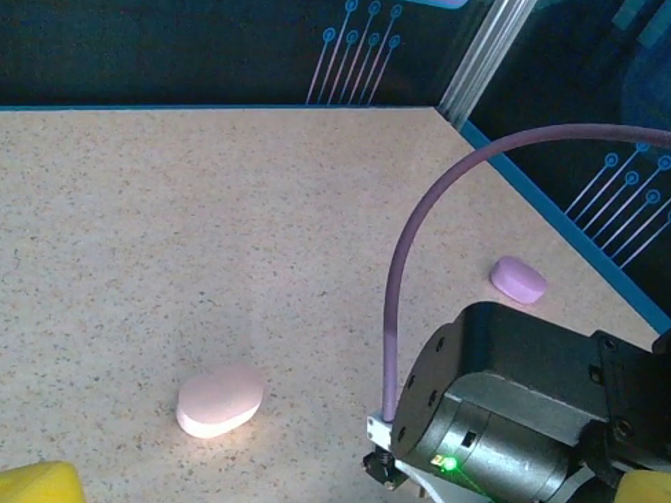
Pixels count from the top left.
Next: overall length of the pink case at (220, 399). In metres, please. 0.062 m
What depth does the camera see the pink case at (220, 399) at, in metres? 0.351 m
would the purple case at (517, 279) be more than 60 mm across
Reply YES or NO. NO
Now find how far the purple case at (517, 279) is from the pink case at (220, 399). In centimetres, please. 35.2 cm
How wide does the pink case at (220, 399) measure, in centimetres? 4.1 cm
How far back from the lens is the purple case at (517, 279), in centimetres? 56.4 cm
